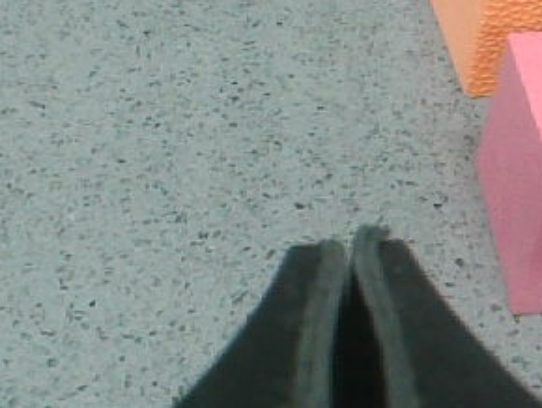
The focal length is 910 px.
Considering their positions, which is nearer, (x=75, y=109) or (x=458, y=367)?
(x=458, y=367)

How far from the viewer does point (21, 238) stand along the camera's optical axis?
0.287 metres

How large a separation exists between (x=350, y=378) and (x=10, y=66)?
0.844 feet

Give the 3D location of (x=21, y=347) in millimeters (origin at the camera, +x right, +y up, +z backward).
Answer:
(-67, -38, -264)

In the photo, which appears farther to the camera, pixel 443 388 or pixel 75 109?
pixel 75 109

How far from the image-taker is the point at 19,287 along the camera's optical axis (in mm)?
276

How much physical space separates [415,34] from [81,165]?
0.137m

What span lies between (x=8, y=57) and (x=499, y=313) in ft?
0.643

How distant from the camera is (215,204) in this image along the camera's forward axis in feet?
0.969

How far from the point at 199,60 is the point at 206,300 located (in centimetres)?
10.4

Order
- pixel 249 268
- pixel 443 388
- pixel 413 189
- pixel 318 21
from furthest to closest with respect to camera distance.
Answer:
1. pixel 318 21
2. pixel 413 189
3. pixel 249 268
4. pixel 443 388

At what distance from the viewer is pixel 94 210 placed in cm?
29.4

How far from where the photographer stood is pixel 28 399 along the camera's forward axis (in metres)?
0.254

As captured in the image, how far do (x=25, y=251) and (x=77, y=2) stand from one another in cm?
11.9

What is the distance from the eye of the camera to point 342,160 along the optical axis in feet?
1.011

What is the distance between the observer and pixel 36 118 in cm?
31.9

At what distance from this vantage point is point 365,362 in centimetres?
10.2

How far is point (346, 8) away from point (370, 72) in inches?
1.52

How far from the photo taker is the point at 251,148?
31.1cm

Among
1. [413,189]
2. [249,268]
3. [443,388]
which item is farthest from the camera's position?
[413,189]

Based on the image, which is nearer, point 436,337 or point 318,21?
point 436,337

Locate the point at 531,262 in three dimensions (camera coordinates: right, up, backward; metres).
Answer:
(0.072, -0.016, -0.251)

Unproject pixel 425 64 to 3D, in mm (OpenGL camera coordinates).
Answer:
(58, 52, -340)
